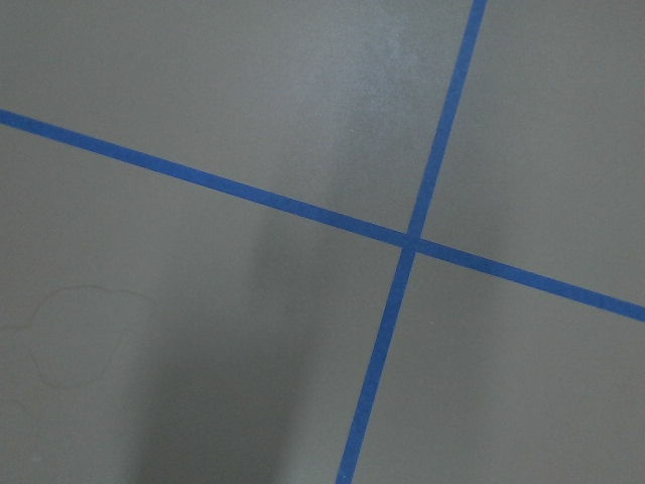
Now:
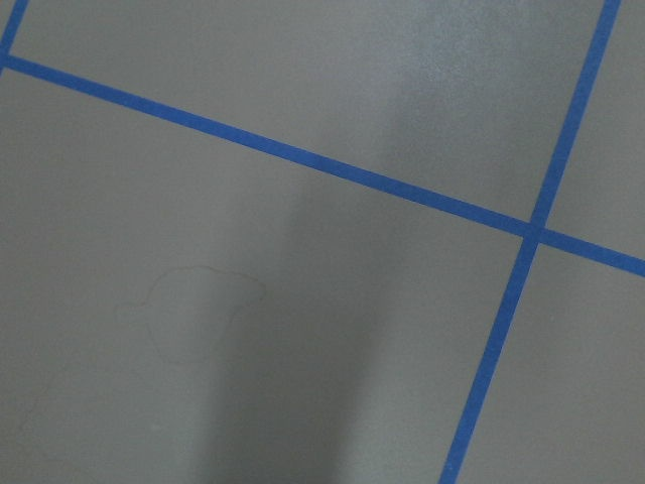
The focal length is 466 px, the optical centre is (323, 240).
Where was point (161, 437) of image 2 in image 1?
[41, 469]
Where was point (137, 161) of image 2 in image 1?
[23, 182]
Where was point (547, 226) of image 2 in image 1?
[423, 236]
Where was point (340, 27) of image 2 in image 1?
[229, 57]
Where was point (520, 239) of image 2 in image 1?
[399, 249]
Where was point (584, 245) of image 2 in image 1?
[455, 253]
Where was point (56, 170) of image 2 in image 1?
out of view
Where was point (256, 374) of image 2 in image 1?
[145, 394]
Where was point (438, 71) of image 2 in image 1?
[321, 97]
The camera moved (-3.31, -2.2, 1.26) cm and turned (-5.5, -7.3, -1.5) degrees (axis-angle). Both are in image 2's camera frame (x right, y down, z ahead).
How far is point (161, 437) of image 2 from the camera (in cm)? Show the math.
Match in image 1: (41, 469)
Lens distortion: small
Corrected for the turn = (41, 469) rotated by (5.5, 7.3, 1.5) degrees = (121, 398)
Shift in x = 121 - 161 = -40 px
Pixels from centre = 121 - 323 = -202 px
Depth = (focal length * move right - pixels from centre * move ahead) / shift = (466 * (-3.31) - (-202) * 1.26) / (-40) = (-1542.46 - (-254.52)) / (-40) = -1287.94 / (-40) = 32.2 cm
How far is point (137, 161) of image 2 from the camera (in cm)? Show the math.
Match in image 1: (23, 182)
Lens distortion: small
Corrected for the turn = (23, 182) rotated by (5.5, 7.3, 1.5) degrees = (99, 135)
Shift in x = 99 - 137 = -38 px
Pixels from centre = 99 - 323 = -224 px
Depth = (focal length * move right - pixels from centre * move ahead) / shift = (466 * (-3.31) - (-224) * 1.26) / (-38) = (-1542.46 - (-282.24)) / (-38) = -1260.22 / (-38) = 33.2 cm
